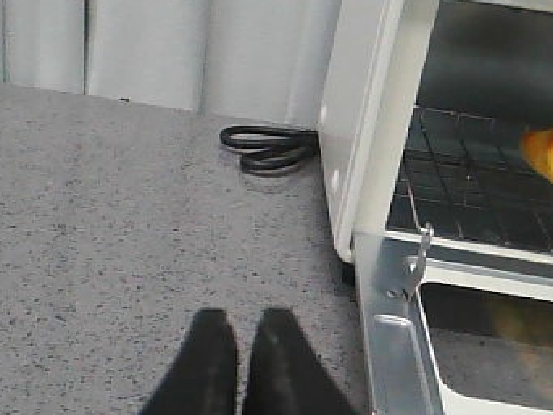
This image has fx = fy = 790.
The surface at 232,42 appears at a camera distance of 70.1 centimeters.
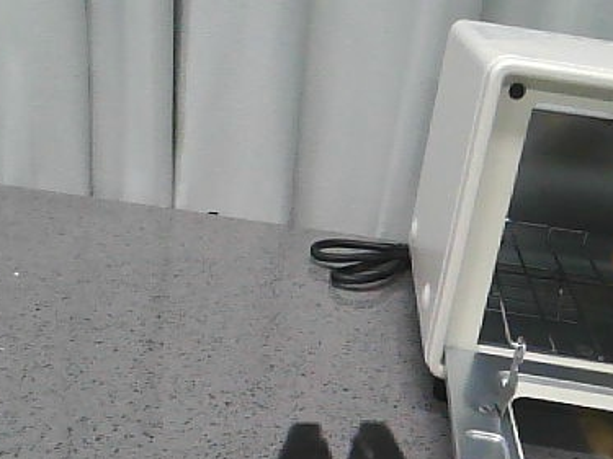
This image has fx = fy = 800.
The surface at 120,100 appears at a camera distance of 70.0 centimeters.
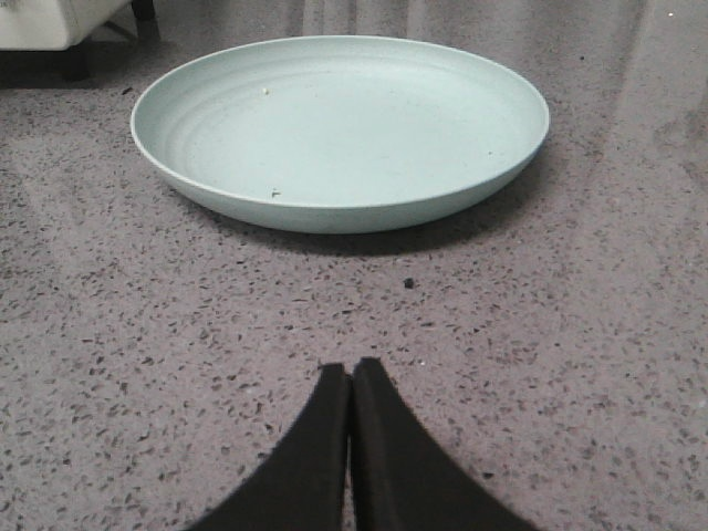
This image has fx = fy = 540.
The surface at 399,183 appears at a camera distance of 25.4 centimeters.
